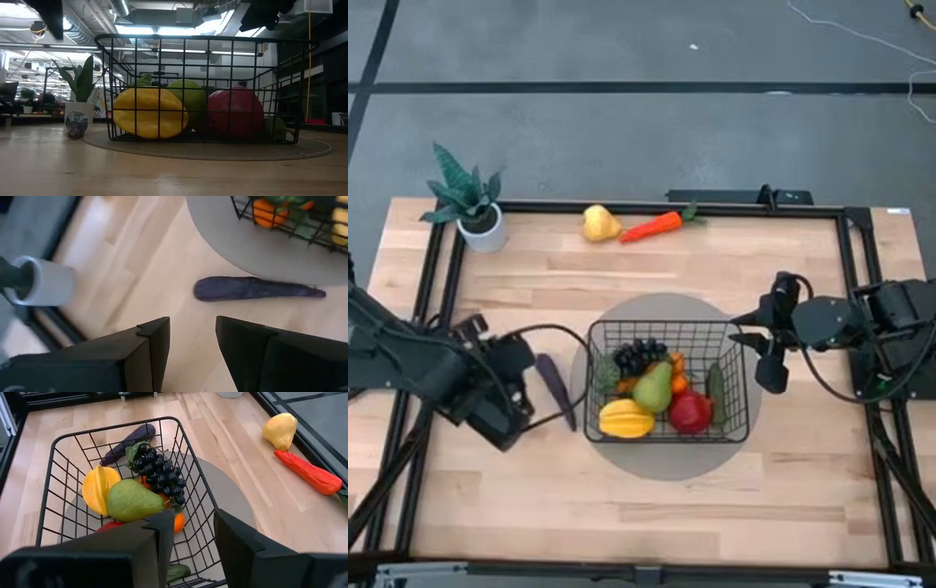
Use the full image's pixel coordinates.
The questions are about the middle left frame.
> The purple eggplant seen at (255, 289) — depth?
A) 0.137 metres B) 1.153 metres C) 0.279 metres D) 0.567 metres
C)
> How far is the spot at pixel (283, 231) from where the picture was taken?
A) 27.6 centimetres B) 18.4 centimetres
A)
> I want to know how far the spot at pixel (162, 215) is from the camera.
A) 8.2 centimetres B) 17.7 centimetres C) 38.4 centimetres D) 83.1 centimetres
C)
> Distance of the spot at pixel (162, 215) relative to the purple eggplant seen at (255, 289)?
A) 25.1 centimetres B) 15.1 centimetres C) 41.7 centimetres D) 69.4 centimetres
A)
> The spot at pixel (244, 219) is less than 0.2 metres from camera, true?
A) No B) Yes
A)
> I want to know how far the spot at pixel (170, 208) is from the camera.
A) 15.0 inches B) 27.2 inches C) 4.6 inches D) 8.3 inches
A)
